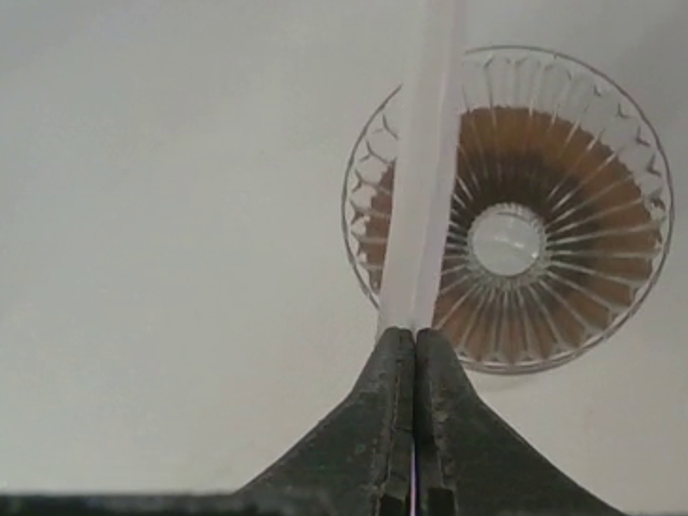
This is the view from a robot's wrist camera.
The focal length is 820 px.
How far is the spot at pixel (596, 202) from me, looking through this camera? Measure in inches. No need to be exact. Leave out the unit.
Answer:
11
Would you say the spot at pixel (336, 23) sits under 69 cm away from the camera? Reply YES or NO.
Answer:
YES
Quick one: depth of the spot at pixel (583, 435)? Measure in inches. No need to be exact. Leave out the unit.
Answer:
16
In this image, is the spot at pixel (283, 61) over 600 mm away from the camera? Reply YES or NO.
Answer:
NO
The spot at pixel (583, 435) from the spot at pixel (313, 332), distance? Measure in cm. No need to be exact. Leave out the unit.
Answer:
15
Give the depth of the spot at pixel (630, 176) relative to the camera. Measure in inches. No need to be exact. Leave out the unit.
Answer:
12
